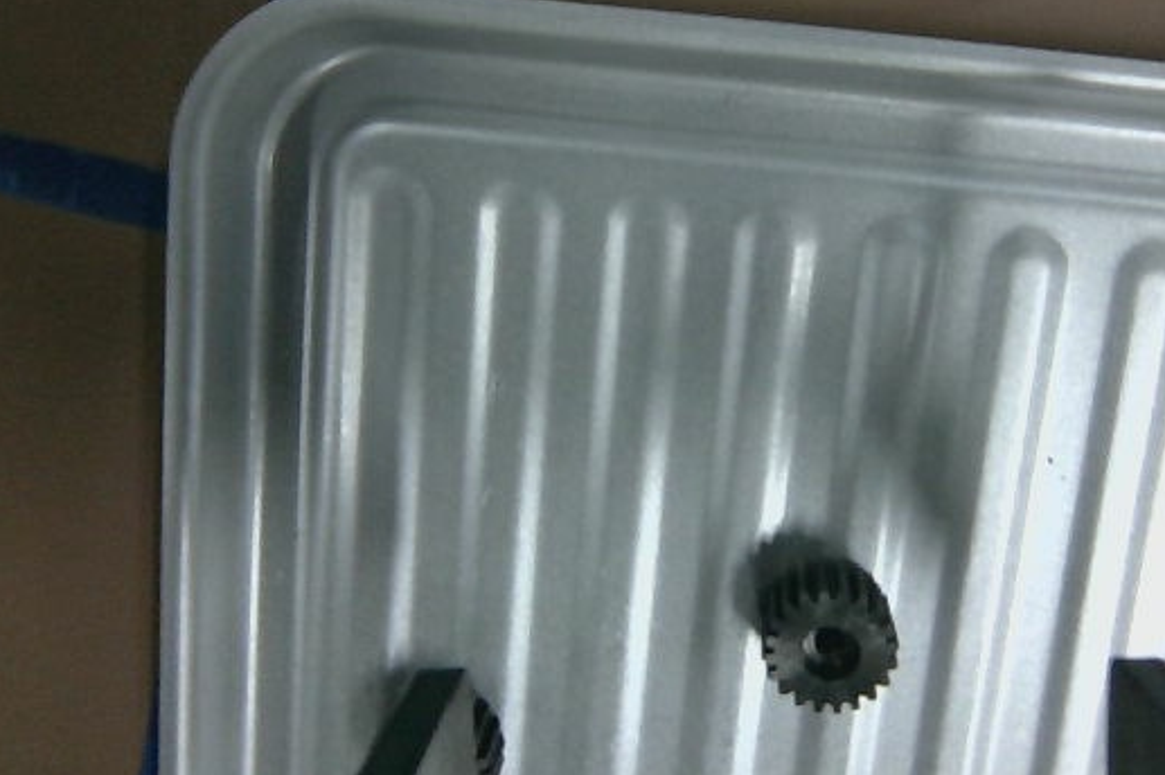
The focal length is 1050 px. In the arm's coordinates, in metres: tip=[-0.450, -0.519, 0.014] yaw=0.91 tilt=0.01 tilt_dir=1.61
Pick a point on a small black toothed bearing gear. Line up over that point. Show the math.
Small black toothed bearing gear: pixel (828, 631)
Going straight down, the gripper lands at: (779, 670)
Gap right in the picture ≈ 0.008 m
Gap up in the picture ≈ 0.005 m
Picture right, in the arm's axes = (cos(yaw), sin(yaw)) = (cos(0.91), sin(0.91)) = (0.614, 0.790)
Picture up, in the arm's axes = (-sin(yaw), cos(yaw)) = (-0.790, 0.614)
Move = gap right × picture right + gap up × picture up = 0.008 × (0.614, 0.790) + 0.005 × (-0.790, 0.614) = (0.001, 0.009) m
Goal = tip + move = (-0.450, -0.519) + (0.001, 0.009) = (-0.449, -0.510) m
Length of the move = √(0.001² + 0.009²) = 0.009 m
Lined up before the move (within 0.02 m)? 0.009 < 0.02, so yes
